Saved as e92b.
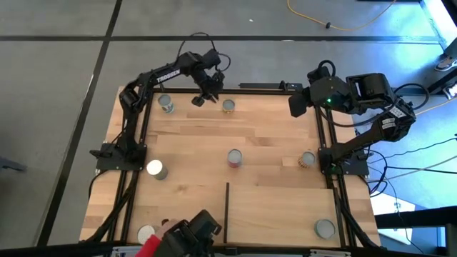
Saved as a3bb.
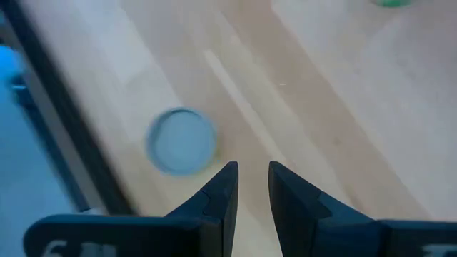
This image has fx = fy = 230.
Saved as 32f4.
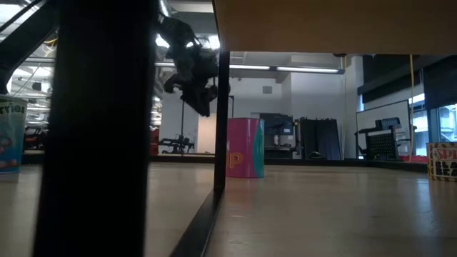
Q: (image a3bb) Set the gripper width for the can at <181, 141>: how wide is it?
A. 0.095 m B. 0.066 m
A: B. 0.066 m
